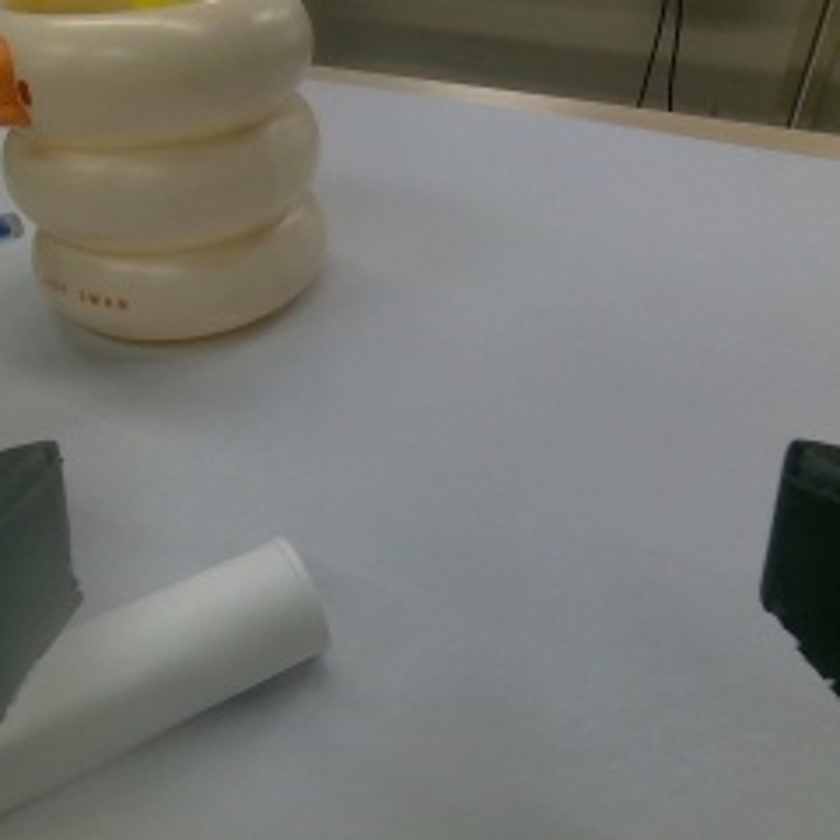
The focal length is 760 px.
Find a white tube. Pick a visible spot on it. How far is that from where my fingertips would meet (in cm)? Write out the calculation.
Where the fingertips would meet: at (408, 463), depth ≈ 11.2 cm
White tube: at (183, 649), depth ≈ 13.6 cm
Forward = object depth − fingertip depth = 13.6 − 11.2 = 2.4 cm
Right of the fingertips ≈ -3.8 cm
Down from the fingertips ≈ 3.5 cm
Straight-line distance = √(forward² + right² + down²) = √(2.4² + (-3.8)² + 3.5²) = 5.7 cm
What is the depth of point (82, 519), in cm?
19.0
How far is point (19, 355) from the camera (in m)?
0.251
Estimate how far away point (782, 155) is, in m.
0.350
